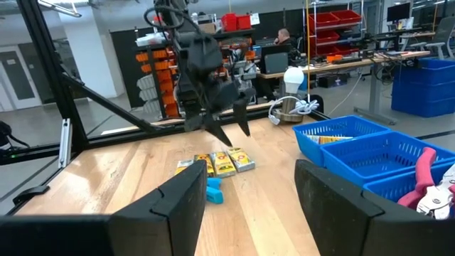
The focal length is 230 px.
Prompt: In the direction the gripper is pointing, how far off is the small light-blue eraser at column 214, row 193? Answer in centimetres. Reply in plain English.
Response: Looks like 22.5 centimetres.

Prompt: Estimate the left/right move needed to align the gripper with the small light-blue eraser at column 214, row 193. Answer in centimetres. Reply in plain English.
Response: 3.5 centimetres left, roughly.

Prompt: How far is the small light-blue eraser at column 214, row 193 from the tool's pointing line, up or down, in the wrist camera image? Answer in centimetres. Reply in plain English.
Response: The small light-blue eraser at column 214, row 193 is 17.6 centimetres down.

